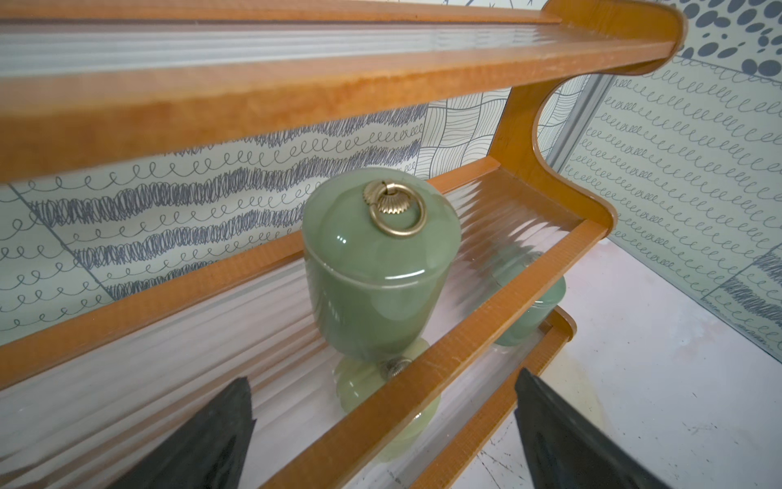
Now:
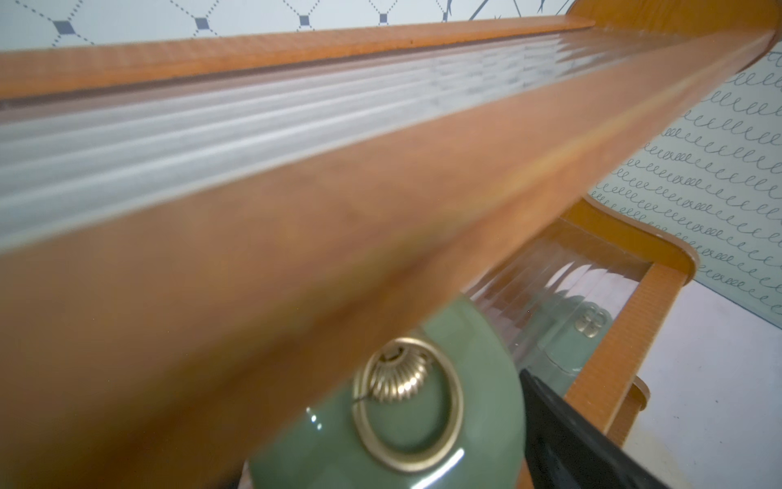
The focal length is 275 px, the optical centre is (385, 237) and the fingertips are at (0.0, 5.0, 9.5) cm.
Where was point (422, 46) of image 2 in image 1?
[424, 21]
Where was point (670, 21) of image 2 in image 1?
[612, 27]
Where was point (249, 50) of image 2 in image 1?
[314, 8]
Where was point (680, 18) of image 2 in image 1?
[618, 26]
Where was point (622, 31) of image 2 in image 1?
[580, 29]
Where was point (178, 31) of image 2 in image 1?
out of view
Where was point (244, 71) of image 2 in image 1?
[311, 21]
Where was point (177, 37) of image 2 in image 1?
out of view
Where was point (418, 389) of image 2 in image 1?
[404, 210]
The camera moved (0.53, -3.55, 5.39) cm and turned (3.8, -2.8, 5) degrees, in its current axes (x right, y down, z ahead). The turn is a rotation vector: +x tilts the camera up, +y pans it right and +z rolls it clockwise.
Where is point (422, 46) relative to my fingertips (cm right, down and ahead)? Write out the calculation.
Match in image 1: (424, 21)
Lens distortion: small
Without the rotation = (424, 21) rotated by (-3.8, 2.8, -5) degrees = (418, 45)
Parallax in x = 418 − 422 = -4 px, too small to triangulate
Depth by eye ≈ 11.5 cm
Right of the camera ≈ 1.5 cm
Down from the camera ≈ -7.5 cm
From the fingertips = (right, down, depth) − fingertips = (1.5, -7.5, 11.5) − (0.0, 5.0, 9.5) = (1.5, -12.5, 2.0) cm
Is that point where the fingertips would close? no
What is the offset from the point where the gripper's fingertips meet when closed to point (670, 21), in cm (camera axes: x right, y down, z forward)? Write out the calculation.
Match in image 1: (612, 27)
Lens distortion: small
Without the rotation = (612, 27) rotated by (-3.8, 2.8, -5) degrees = (605, 28)
Parallax in x = 605 − 670 = -65 px
Pixels from centre = 605 − 385 = 220 px
Depth = (focal length × move right − pixels from centre × move ahead) / parallax = (275 × 0.53 − 220 × 5.39) / (-65) = (145.75 − 1185.8) / (-65) = -1040.05 / (-65) = 16.0 cm
Right of the camera ≈ 16.7 cm
Down from the camera ≈ -11.8 cm
From the fingertips = (right, down, depth) − fingertips = (16.7, -11.8, 16.0) − (0.0, 5.0, 9.5) = (16.7, -16.8, 6.5) cm
Is that point where the fingertips would close? no
